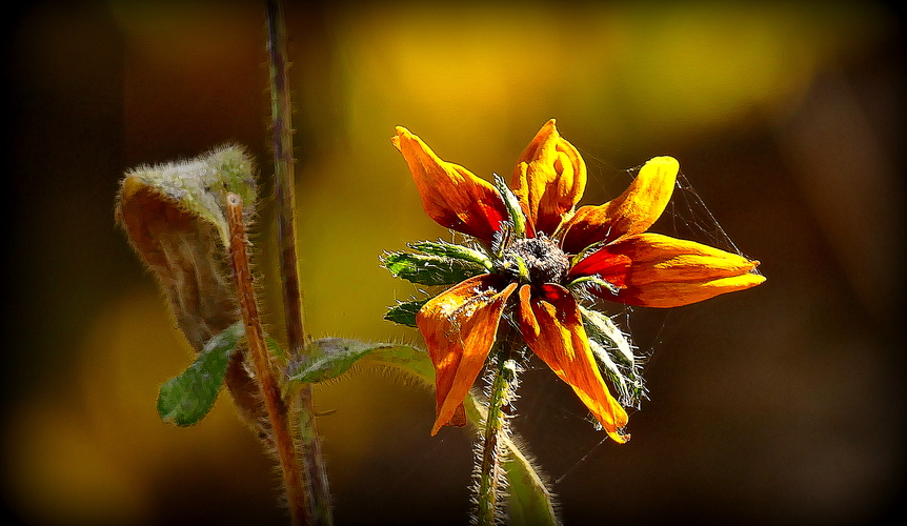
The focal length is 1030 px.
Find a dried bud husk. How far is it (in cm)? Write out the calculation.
Position in the image: (194, 246)
Edges: (173, 162), (246, 421)
Apparent size = sqrt((246 - 173)^2 + (421 - 162)^2) = 269 px
Physical size: about 4.6 cm
Depth = focal length * physical size / apparent size = 1030 * 4.6 / 269 = 17.6 cm
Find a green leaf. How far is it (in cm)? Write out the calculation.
Position in the image: (199, 380)
Edges: (168, 421), (242, 323)
Apparent size = sqrt((242 - 168)^2 + (421 - 323)^2) = 123 px
Physical size: about 1.9 cm
Depth = focal length * physical size / apparent size = 1030 * 1.9 / 123 = 15.9 cm
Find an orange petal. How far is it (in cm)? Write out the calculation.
Position in the image: (667, 270)
Edges: (575, 266), (764, 279)
Apparent size = sqrt((764 - 575)^2 + (279 - 266)^2) = 189 px
Physical size: about 2.8 cm
Depth = focal length * physical size / apparent size = 1030 * 2.8 / 189 = 15.3 cm
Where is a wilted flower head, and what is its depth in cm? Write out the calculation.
Position in the image: (549, 270)
Edges: (385, 261), (764, 280)
Apparent size = sqrt((764 - 385)^2 + (280 - 261)^2) = 379 px
Physical size: about 5.6 cm
Depth = focal length * physical size / apparent size = 1030 * 5.6 / 379 = 15.2 cm
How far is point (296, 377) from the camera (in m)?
0.16
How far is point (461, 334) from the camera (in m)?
0.14
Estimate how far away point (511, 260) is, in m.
0.15
